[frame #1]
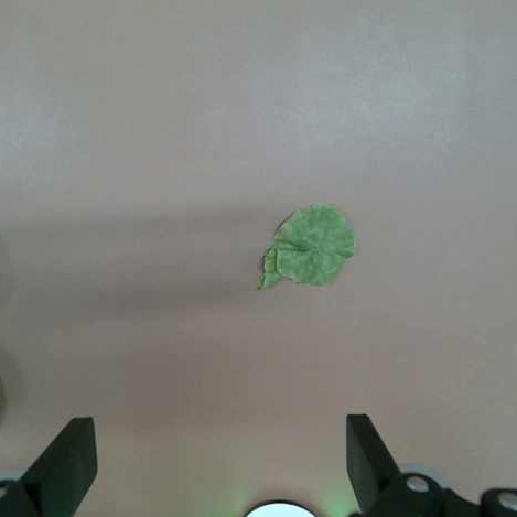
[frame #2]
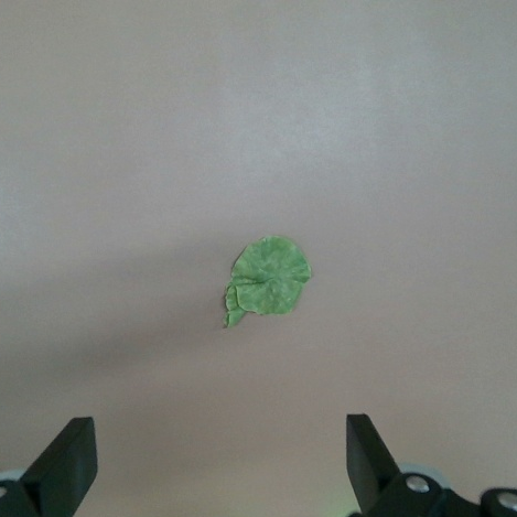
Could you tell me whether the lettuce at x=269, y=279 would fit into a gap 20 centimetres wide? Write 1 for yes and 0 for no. 1
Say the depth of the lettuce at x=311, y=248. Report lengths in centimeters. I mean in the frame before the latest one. approximately 58.2 centimetres
